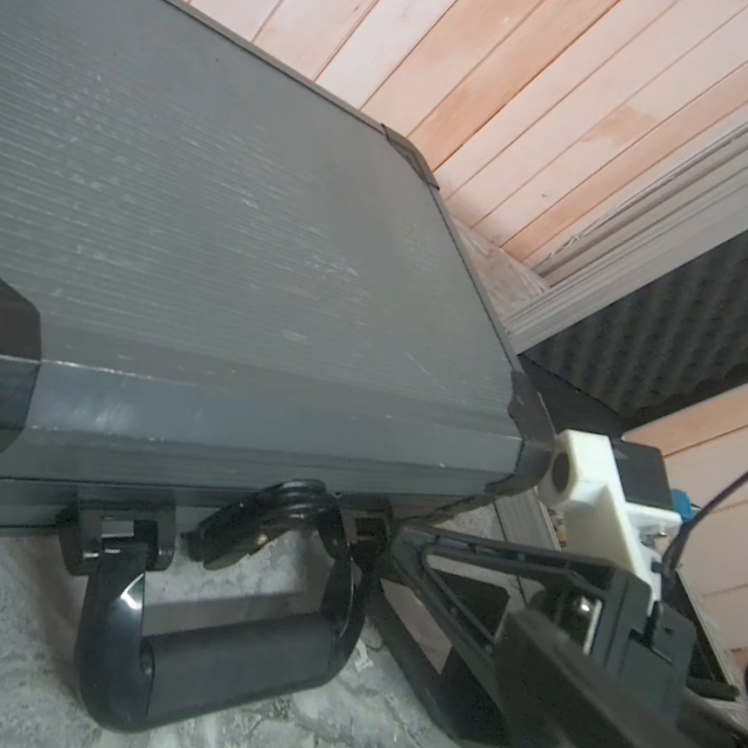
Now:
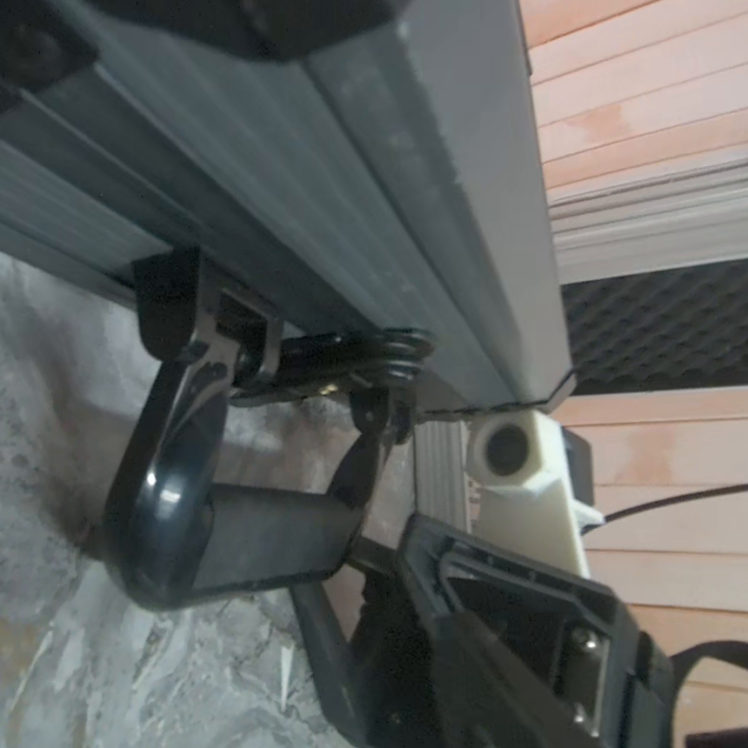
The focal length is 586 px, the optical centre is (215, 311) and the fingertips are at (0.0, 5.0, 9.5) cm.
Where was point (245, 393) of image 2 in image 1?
[206, 556]
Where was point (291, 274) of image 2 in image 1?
[153, 487]
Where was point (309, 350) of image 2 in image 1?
[230, 517]
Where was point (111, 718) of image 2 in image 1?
out of view
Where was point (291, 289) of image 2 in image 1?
[168, 492]
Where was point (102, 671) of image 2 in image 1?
out of view
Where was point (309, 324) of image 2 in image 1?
[213, 503]
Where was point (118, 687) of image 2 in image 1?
out of view
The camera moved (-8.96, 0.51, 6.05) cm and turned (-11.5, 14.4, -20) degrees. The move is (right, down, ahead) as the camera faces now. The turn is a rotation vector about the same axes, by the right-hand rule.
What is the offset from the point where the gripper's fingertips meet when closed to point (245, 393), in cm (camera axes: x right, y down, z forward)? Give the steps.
In image 1: (206, 556)
Lens distortion: small
Without the rotation = (206, 556) rotated by (11.5, -14.4, 20) degrees = (-2, 395)
Disparity in x = -2 - 245 = -247 px
Pixels from centre = -2 - 215 = -217 px
Depth = (focal length * move right - pixels from centre * move ahead) / disparity = (586 * (-8.96) - (-217) * 6.05) / (-247) = (-5250.56 - (-1312.85)) / (-247) = -3937.71 / (-247) = 15.9 cm
Right of the camera = (x - centre x) * depth / focal length = (245 - 215) * 15.9 / 586 = 0.8 cm
Down from the camera = (y - centre y) * depth / focal length = (393 - 311) * 15.9 / 586 = 2.2 cm
From the fingertips = (right, down, depth) - fingertips = (0.8, 2.2, 15.9) - (0.0, 5.0, 9.5) = (0.8, -2.8, 6.4) cm
Between the fingers? no
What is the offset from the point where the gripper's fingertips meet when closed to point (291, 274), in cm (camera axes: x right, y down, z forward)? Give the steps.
In image 1: (153, 487)
Lens distortion: small
Without the rotation = (153, 487) rotated by (11.5, -14.4, 20) degrees = (-35, 315)
Disparity in x = -35 - 291 = -326 px
Pixels from centre = -35 - 215 = -250 px
Depth = (focal length * move right - pixels from centre * move ahead) / disparity = (586 * (-8.96) - (-250) * 6.05) / (-326) = (-5250.56 - (-1512.5)) / (-326) = -3738.06 / (-326) = 11.5 cm
Right of the camera = (x - centre x) * depth / focal length = (291 - 215) * 11.5 / 586 = 1.5 cm
Down from the camera = (y - centre y) * depth / focal length = (274 - 311) * 11.5 / 586 = -0.7 cm
From the fingertips = (right, down, depth) - fingertips = (1.5, -0.7, 11.5) - (0.0, 5.0, 9.5) = (1.5, -5.7, 2.0) cm
Between the fingers? no
